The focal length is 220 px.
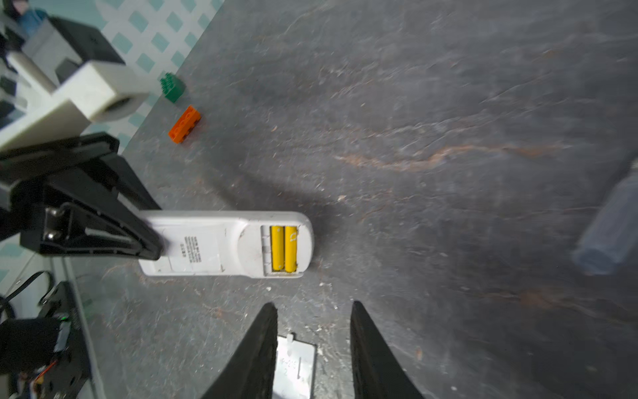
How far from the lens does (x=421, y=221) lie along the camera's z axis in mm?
186

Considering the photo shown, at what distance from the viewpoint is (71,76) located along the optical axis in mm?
127

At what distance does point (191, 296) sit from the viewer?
10.42 inches

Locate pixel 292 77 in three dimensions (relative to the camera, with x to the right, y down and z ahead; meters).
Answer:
(-0.031, -0.154, 0.326)

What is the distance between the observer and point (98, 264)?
1.230 feet

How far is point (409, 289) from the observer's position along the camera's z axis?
17.3cm

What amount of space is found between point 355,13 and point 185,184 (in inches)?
13.49

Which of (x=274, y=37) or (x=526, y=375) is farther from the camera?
(x=274, y=37)

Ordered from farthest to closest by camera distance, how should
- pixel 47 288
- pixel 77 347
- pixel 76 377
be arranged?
pixel 47 288 > pixel 77 347 > pixel 76 377

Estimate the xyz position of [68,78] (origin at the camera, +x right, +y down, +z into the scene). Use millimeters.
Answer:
(-140, -60, 128)

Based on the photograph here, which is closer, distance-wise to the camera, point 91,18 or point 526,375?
point 526,375

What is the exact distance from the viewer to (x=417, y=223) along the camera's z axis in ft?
0.61

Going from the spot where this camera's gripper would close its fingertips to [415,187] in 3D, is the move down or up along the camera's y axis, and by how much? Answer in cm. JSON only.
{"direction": "up", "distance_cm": 5.3}

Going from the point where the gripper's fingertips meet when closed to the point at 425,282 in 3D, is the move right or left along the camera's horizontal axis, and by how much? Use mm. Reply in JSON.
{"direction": "right", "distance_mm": 86}

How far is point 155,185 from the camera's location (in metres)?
0.39

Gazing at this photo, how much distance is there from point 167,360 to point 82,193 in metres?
0.20

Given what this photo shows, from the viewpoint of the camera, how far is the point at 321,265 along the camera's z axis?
0.689ft

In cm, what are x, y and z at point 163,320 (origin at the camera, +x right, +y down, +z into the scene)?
(-18.1, 14.7, 27.0)

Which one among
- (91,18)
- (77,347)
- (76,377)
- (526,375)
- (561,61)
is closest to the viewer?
(526,375)

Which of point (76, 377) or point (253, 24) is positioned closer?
point (76, 377)

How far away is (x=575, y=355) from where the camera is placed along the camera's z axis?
0.419 feet

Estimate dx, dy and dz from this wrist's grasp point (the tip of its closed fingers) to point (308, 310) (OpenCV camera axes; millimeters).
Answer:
(-4, 50, 106)

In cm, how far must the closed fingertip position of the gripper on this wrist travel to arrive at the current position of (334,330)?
11.0

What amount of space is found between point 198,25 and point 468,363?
794mm

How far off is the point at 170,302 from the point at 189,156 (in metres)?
0.21

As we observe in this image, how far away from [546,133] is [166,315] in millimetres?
412

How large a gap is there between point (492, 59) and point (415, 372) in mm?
256
